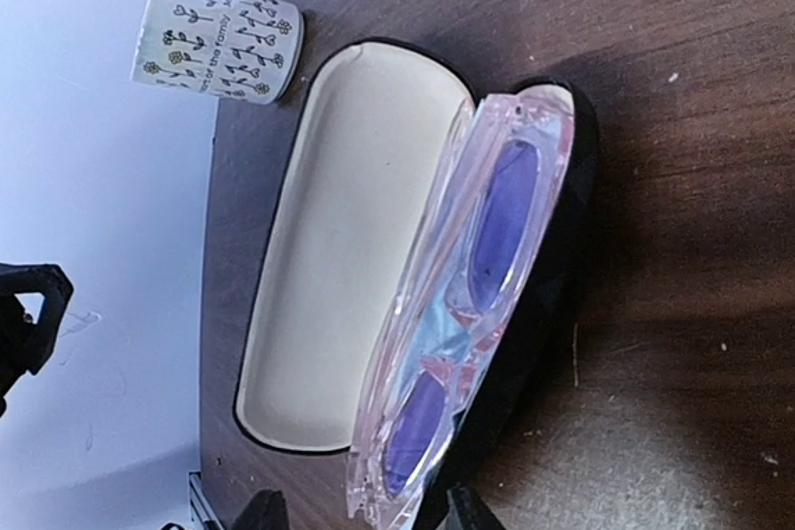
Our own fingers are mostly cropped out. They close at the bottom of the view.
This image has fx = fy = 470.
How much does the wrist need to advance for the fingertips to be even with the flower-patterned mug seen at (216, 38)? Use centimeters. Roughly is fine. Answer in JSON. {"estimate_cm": 27}
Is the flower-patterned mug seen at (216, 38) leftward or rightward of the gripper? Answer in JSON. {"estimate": "left"}
